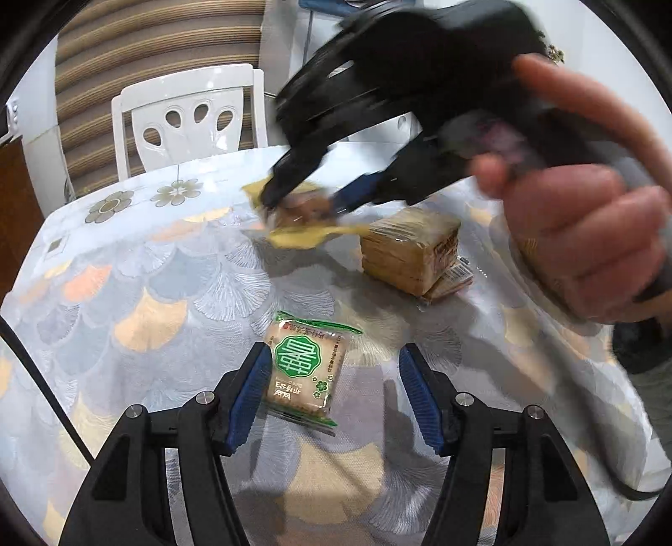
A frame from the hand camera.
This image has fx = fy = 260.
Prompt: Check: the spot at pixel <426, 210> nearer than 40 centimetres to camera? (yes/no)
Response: Yes

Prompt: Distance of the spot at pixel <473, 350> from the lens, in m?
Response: 0.162 metres

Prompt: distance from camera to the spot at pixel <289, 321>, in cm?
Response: 14.1 centimetres

